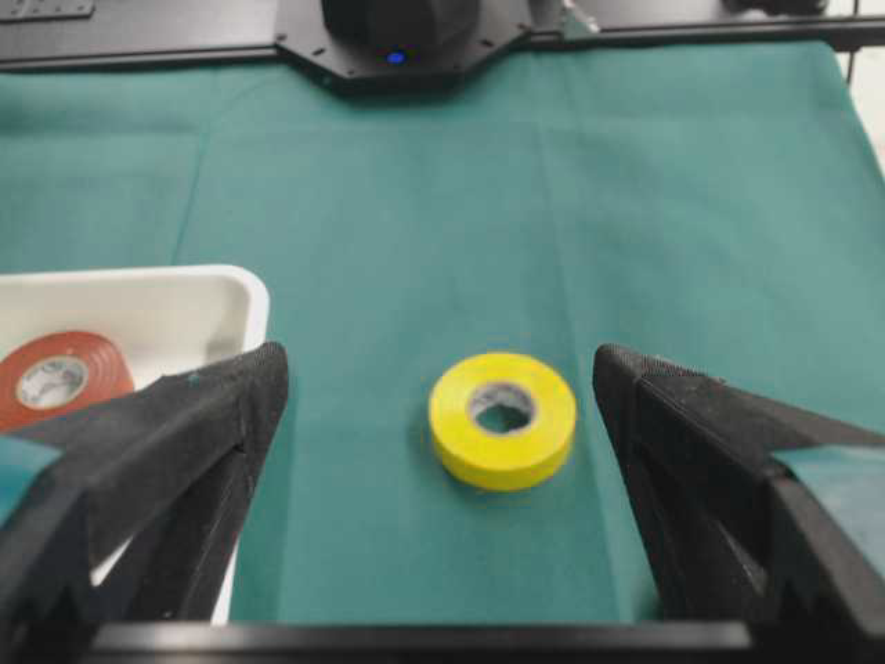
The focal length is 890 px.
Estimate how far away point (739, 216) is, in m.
0.575
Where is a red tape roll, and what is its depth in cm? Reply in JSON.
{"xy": [62, 372], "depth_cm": 47.3}
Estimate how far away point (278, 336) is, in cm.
51.6
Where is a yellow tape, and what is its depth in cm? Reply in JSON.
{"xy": [515, 459], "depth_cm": 43.2}
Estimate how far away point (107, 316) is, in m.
0.503
